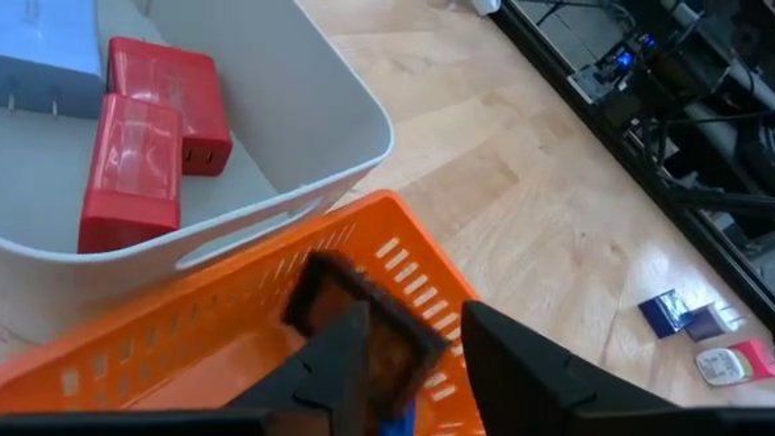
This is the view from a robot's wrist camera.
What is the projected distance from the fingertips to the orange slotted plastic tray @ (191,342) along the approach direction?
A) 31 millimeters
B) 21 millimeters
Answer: A
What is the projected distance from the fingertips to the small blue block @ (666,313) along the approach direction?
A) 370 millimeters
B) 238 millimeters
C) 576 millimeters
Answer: B
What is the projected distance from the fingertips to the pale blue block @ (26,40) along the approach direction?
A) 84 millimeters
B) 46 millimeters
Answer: A
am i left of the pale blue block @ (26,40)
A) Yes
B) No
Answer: B
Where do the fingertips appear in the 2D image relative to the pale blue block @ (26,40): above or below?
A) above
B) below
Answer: B
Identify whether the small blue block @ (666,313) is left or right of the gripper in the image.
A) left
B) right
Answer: B
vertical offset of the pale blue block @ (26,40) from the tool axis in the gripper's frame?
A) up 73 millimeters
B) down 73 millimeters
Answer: A
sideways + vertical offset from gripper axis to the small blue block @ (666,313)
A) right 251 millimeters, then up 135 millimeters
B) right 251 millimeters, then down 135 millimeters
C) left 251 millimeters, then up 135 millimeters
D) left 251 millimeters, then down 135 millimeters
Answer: B
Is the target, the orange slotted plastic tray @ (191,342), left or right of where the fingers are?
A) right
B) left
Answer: B
